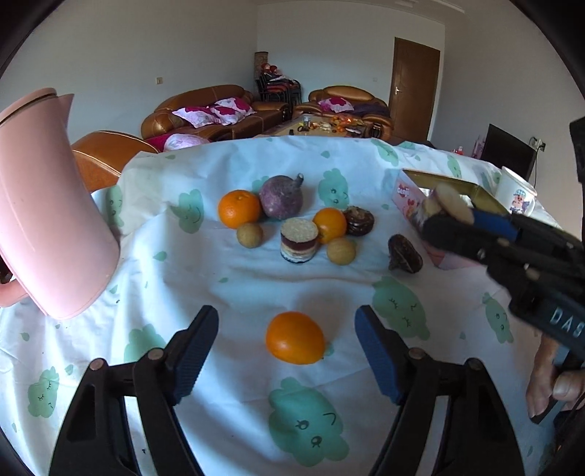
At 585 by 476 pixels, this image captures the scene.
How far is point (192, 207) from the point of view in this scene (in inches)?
9.81

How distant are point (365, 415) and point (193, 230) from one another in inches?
9.14

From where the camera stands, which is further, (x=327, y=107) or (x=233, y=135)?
(x=327, y=107)

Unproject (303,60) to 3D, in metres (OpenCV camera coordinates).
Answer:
(0.331, -3.607, 3.115)

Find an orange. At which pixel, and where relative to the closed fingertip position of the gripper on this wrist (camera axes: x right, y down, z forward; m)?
(294, 337), offset (0.005, 0.017, -0.003)

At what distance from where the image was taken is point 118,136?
2.566 ft

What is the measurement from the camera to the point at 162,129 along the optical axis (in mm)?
1785

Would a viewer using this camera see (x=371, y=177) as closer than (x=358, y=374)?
No

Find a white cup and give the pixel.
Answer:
(516,196)

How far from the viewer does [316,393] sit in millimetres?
124

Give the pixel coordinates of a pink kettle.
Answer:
(48, 212)

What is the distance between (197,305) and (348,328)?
11.7 cm

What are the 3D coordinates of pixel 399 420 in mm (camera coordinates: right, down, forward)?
(32, 49, 44)

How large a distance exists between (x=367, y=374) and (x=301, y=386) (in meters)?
0.047

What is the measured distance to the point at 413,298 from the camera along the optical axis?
0.575 feet

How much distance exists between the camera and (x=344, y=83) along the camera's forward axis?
3.238 meters

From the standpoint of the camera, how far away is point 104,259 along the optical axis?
0.601 ft

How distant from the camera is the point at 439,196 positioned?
0.102m

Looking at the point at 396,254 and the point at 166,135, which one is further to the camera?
the point at 166,135

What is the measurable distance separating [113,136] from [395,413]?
134.3 cm

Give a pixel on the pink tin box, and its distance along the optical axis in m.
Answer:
[404, 193], 0.263 m

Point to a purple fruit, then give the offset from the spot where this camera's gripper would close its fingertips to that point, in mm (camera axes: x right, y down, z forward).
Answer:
(280, 197), offset (-5, -90, 99)
